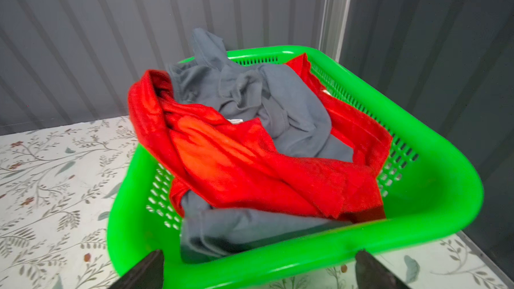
[request] fingertips to the crumpled red t-shirt at (247, 162) under 3.3cm?
[reply] no
[request] gripper-frame offset to the grey-blue t-shirt at (263, 98)? (in cm) Round it.
[reply] 1cm right; 3cm up; 20cm forward
[request] Robot, is the green basket at (263, 264) under 4cm from your finger tips?
[reply] yes
